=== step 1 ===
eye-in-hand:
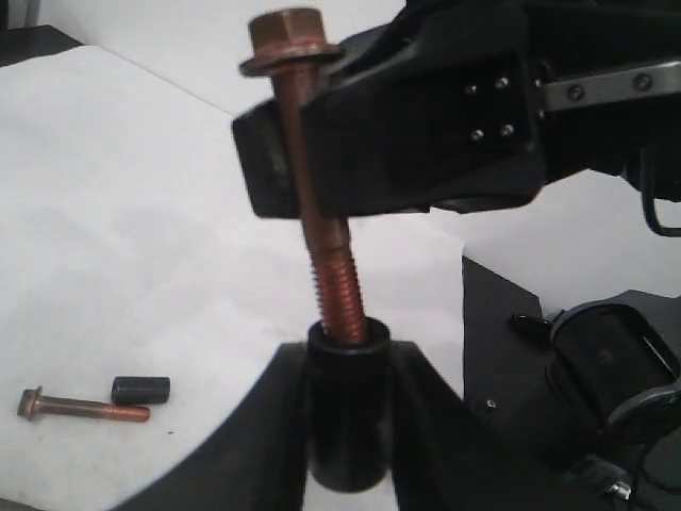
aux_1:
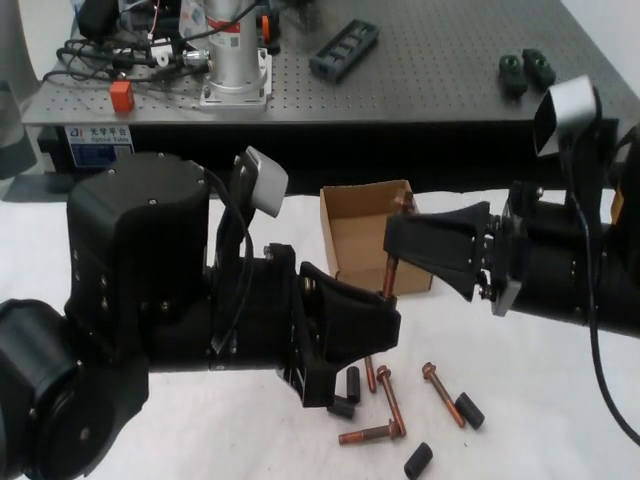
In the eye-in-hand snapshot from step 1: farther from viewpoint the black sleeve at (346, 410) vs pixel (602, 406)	pixel (602, 406)
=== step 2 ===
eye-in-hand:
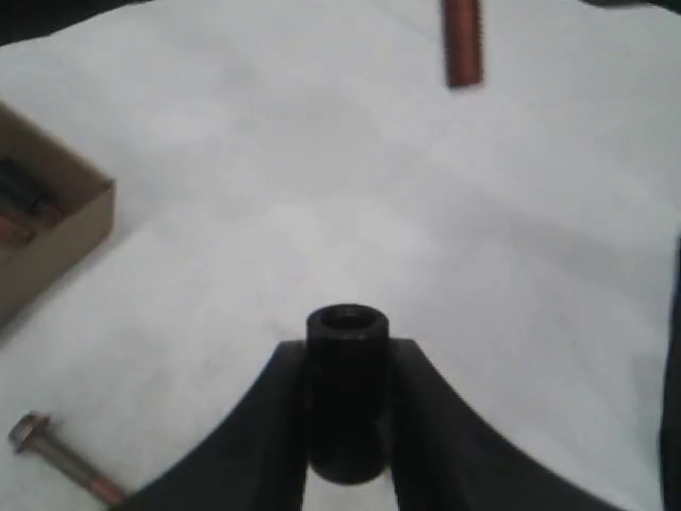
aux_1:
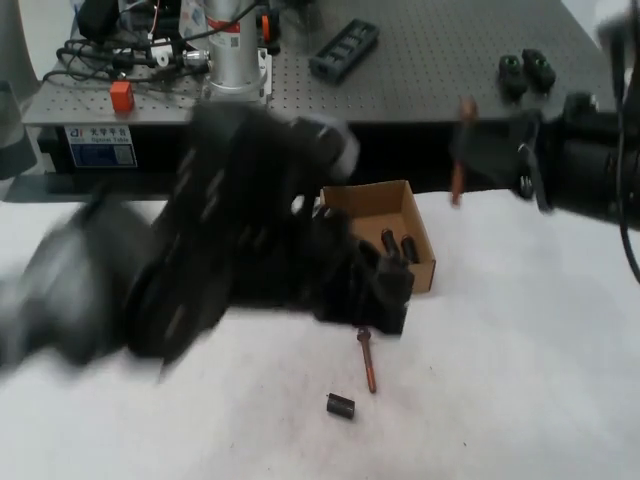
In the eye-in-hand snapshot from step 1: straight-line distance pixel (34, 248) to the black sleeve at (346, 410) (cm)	38.1
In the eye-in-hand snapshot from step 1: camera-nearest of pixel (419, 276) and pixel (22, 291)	pixel (22, 291)
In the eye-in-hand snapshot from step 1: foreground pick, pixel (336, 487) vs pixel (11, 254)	pixel (336, 487)
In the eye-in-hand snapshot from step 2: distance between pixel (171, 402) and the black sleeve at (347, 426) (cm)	25.3
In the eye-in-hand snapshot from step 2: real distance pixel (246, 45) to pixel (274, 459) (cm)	65.2
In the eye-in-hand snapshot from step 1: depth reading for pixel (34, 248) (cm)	40.2
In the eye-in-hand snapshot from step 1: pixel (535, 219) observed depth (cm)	65.0
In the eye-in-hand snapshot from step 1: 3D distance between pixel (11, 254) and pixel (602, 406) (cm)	42.8
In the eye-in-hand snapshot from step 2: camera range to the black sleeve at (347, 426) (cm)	10.5
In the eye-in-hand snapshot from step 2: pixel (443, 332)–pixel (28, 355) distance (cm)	29.8
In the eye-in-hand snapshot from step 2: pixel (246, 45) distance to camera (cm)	65.9
